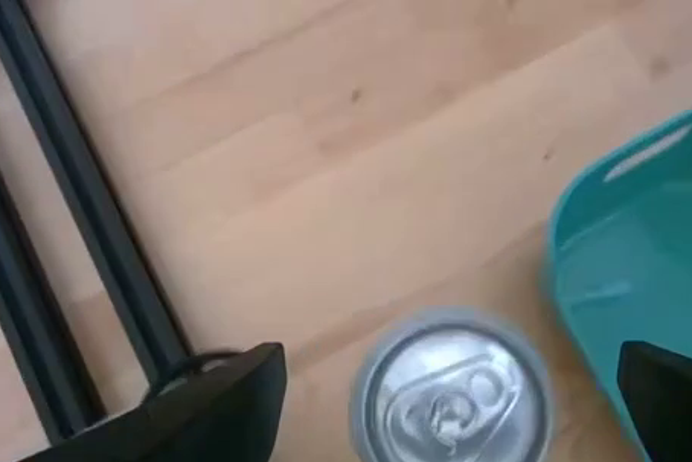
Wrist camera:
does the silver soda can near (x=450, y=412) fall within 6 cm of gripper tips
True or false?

True

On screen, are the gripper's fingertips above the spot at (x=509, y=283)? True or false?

False.

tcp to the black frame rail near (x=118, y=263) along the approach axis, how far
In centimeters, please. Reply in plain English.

The remaining forward travel before the fingers are even with the black frame rail near (x=118, y=263) is 15 cm.

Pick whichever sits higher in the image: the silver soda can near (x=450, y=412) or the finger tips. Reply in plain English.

In the image, the finger tips appear higher than the silver soda can near (x=450, y=412).

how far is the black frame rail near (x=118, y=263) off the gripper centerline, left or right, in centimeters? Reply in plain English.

Compared with the fingertips, the black frame rail near (x=118, y=263) sits off to the side by 16 cm to the left.

